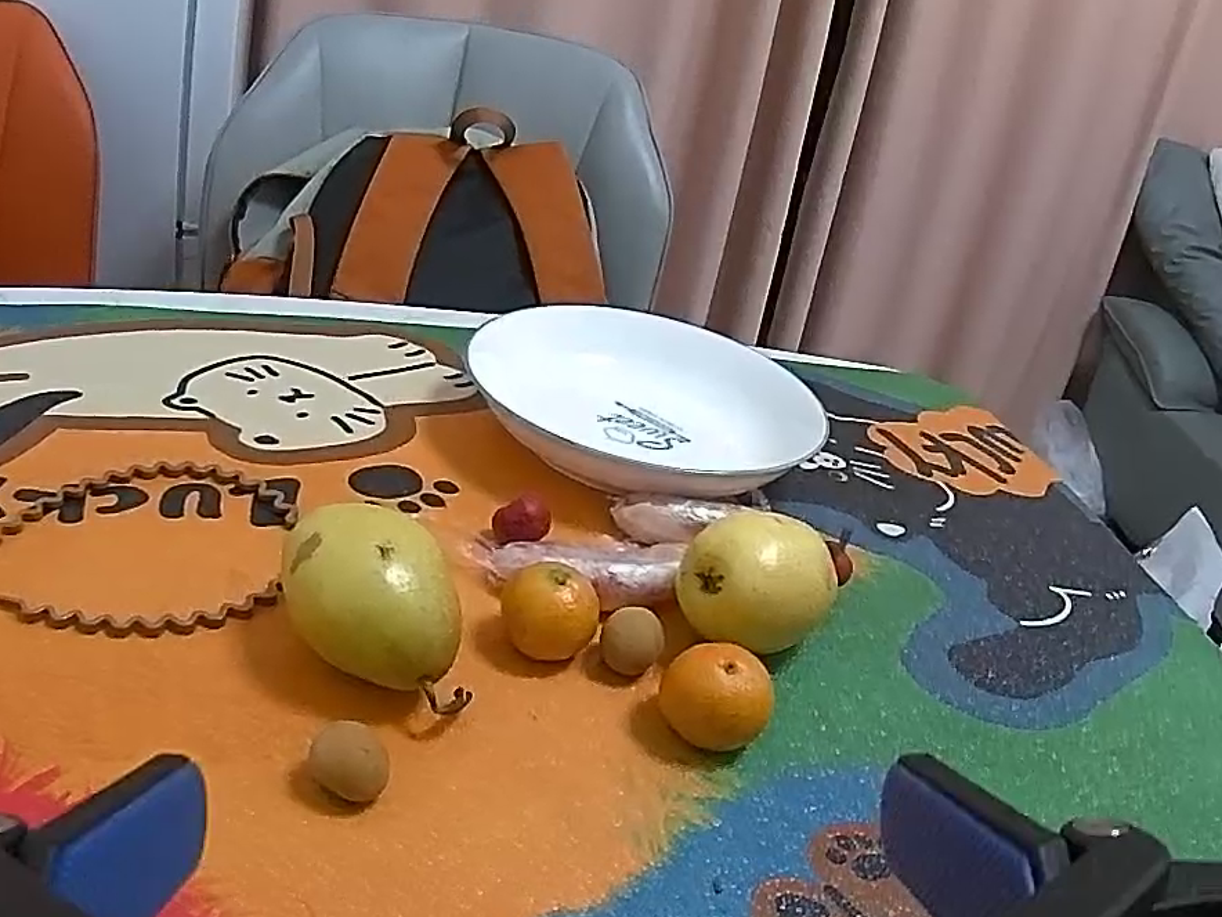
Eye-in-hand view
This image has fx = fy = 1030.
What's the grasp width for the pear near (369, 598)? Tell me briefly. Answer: Somewhere near 6.4 centimetres.
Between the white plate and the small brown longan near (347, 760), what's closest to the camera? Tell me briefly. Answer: The small brown longan, it seems.
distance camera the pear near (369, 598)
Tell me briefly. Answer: Maybe 35.5 centimetres.
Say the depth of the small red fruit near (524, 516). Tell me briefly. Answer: Roughly 47.0 centimetres from the viewpoint.
